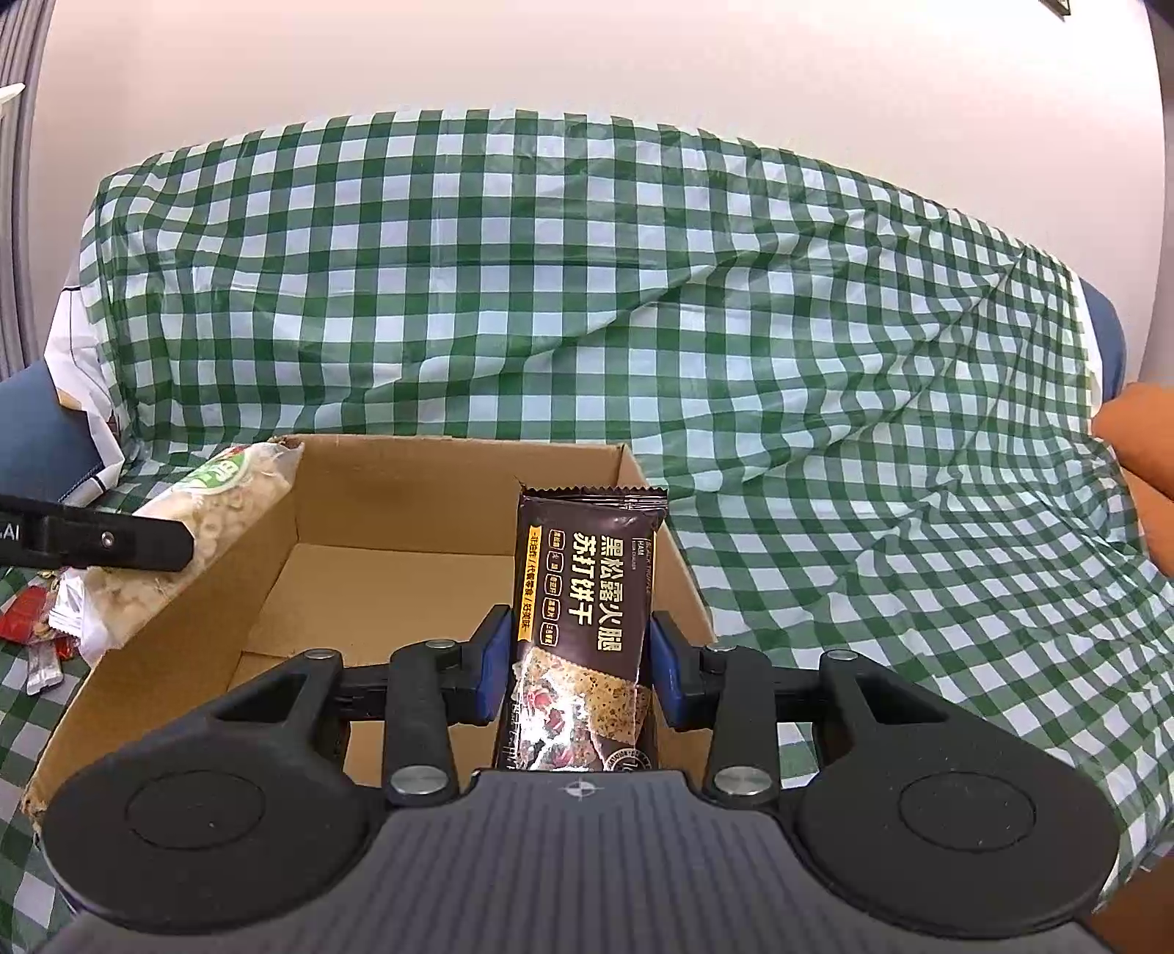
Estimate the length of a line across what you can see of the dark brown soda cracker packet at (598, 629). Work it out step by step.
Actual size ≈ 2.9 cm
Edges: (517, 625), (645, 632)
Size in pixels = √((645 - 517)² + (632 - 625)²) = 128 px
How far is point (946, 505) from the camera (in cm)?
64.5
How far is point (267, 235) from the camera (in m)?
0.544
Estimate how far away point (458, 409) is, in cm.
62.5
